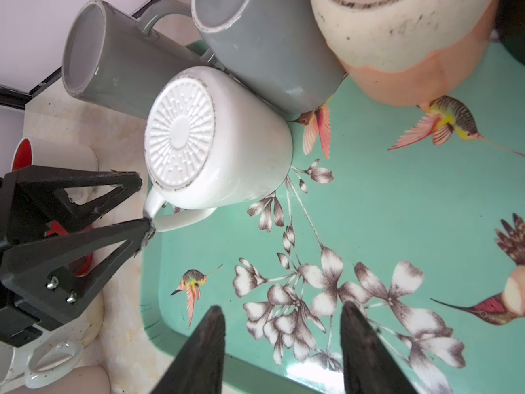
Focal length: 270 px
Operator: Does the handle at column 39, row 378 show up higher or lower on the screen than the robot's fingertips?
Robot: lower
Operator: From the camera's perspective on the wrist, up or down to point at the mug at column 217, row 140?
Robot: up
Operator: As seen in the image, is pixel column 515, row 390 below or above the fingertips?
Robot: below
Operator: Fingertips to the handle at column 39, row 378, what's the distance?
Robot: approximately 35.4 cm
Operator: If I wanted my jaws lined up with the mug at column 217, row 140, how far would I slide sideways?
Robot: left: 4.3 cm
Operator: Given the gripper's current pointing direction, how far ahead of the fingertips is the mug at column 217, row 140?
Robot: approximately 10.2 cm
